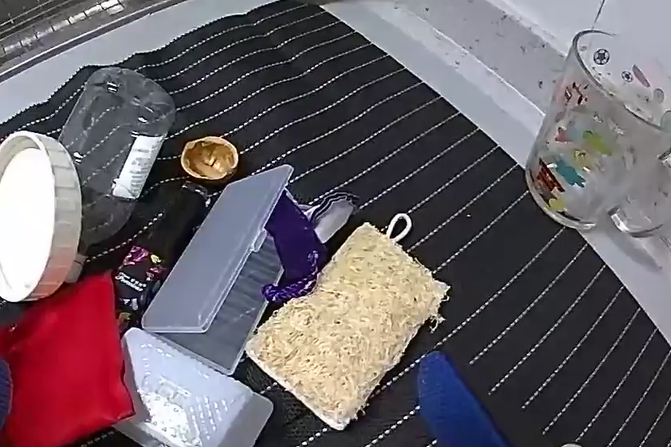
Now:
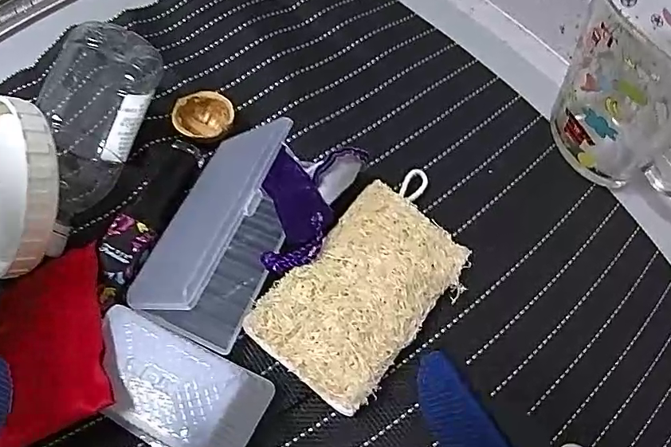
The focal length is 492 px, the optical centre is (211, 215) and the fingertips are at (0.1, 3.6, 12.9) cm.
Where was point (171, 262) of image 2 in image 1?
[184, 291]
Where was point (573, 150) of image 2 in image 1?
[545, 196]
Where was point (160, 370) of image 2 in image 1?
[175, 386]
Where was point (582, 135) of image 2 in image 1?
[553, 183]
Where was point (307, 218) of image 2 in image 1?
[304, 255]
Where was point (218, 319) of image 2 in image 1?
[225, 342]
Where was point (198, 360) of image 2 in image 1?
[208, 378]
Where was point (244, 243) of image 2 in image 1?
[249, 277]
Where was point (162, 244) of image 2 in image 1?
[173, 275]
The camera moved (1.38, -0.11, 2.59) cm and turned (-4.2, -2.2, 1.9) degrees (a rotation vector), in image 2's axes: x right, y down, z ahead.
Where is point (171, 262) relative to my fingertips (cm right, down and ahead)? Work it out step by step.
Match in image 1: (184, 291)
Lens distortion: small
Corrected for the turn = (184, 291) rotated by (4.2, 2.2, -1.9) degrees = (205, 255)
Parallax in x = 205 - 171 = 34 px
Pixels from centre = 205 - 211 = -6 px
Depth = (focal length * move right - pixels from centre * move ahead) / parallax = (492 * 1.38 - (-6) * 2.59) / 34 = (678.96 - (-15.54)) / 34 = 694.5 / 34 = 20.4 cm
Right of the camera = (x - centre x) * depth / focal length = (171 - 211) * 20.4 / 492 = -1.7 cm
Down from the camera = (y - centre y) * depth / focal length = (262 - 215) * 20.4 / 492 = 1.9 cm
Offset = (right, down, depth) - fingertips = (-1.7, 1.9, 20.4) - (0.1, 3.6, 12.9) = (-1.8, -1.7, 7.5) cm
Is that point where the fingertips would close? no
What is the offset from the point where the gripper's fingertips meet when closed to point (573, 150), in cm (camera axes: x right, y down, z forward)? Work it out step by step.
Match in image 1: (545, 196)
Lens distortion: too large to triangulate
Depth by eye: about 23.0 cm
Right of the camera: about 21.3 cm
Down from the camera: about -3.8 cm
Offset = (right, down, depth) - fingertips = (21.3, -3.8, 23.0) - (0.1, 3.6, 12.9) = (21.2, -7.4, 10.1) cm
Is that point where the fingertips would close? no
